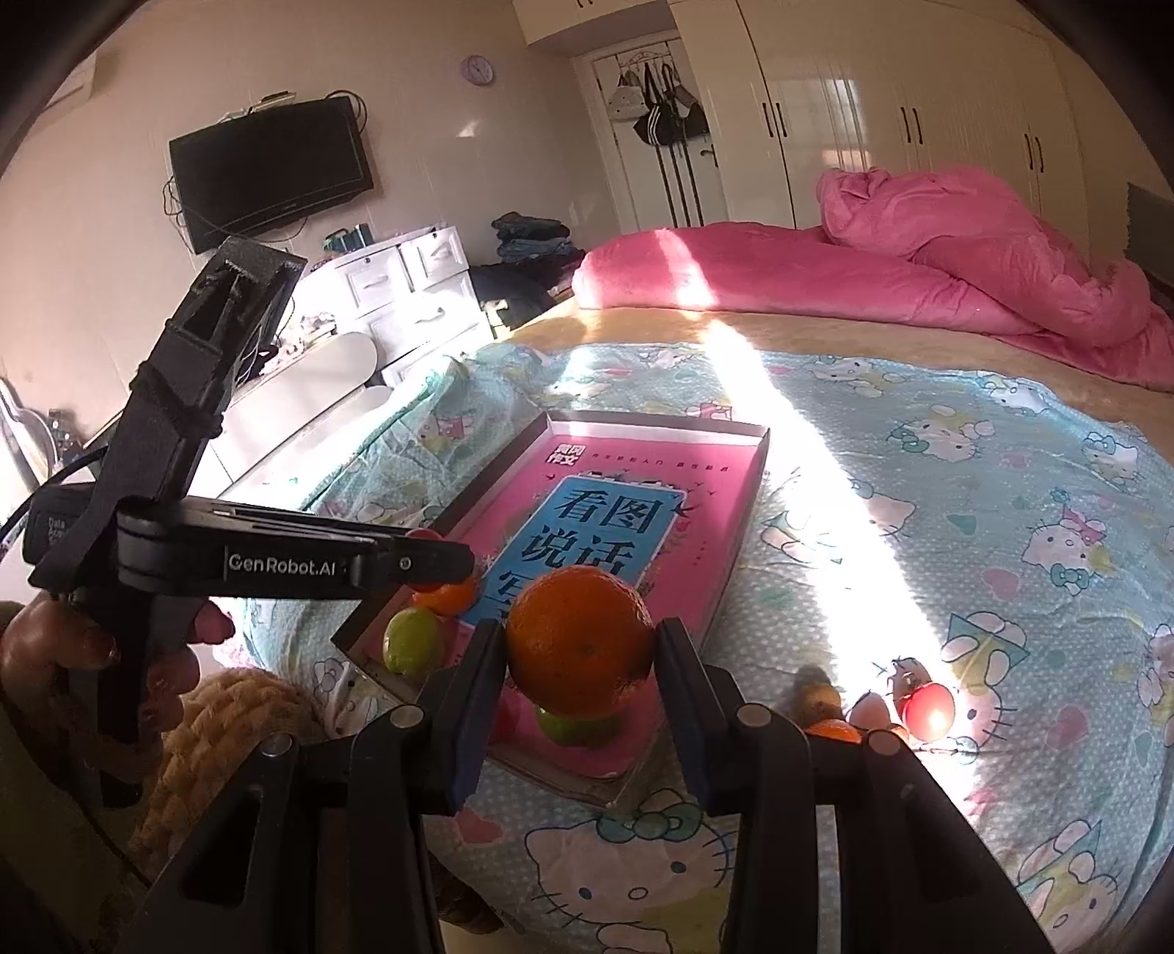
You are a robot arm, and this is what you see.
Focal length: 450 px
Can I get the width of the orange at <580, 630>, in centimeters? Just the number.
3.8
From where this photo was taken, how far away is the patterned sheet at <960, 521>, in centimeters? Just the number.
25.5
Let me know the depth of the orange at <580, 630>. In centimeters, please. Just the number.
10.3
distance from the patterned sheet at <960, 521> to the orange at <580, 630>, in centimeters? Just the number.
32.7
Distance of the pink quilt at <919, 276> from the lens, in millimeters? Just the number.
532
